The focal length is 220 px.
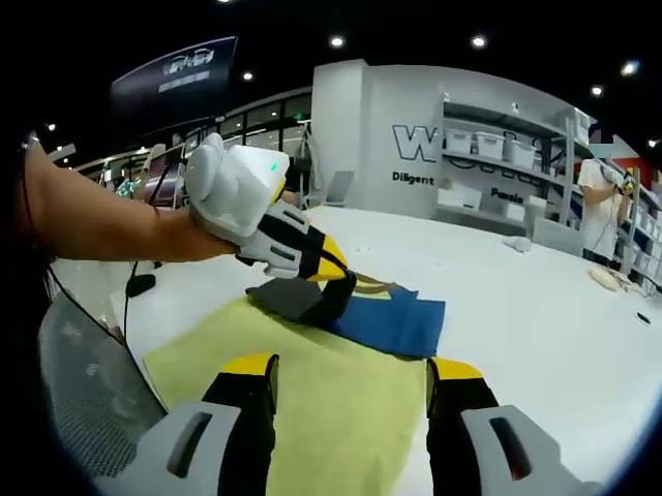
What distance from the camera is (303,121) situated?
10.375ft

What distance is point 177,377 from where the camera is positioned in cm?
19.8

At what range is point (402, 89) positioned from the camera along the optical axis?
209.4 cm

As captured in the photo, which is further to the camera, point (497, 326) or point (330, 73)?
point (330, 73)

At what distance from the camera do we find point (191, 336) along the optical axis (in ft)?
0.899

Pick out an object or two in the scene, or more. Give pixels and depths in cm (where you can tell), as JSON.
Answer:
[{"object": "mesh chair", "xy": [83, 382]}, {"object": "white table", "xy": [538, 331]}, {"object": "yellow template sheet", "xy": [310, 398], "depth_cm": 21.1}, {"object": "blue garment", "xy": [391, 321], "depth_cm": 33.6}, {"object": "person", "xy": [600, 212]}]

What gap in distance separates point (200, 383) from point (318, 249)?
233 millimetres

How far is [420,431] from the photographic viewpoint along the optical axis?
16.8 cm

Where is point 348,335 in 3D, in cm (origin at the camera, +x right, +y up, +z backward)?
(0.7, -11.3, -31.1)

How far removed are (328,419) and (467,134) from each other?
7.614 feet

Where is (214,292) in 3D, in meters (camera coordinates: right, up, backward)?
(-0.271, -0.071, -0.400)

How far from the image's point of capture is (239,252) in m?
0.176

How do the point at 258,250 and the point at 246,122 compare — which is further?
the point at 246,122

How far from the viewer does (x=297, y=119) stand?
320.4 centimetres

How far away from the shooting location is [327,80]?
2.153 metres

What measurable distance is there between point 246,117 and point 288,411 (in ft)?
16.409

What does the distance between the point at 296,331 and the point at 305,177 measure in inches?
104.72

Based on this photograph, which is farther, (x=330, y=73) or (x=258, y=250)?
(x=330, y=73)
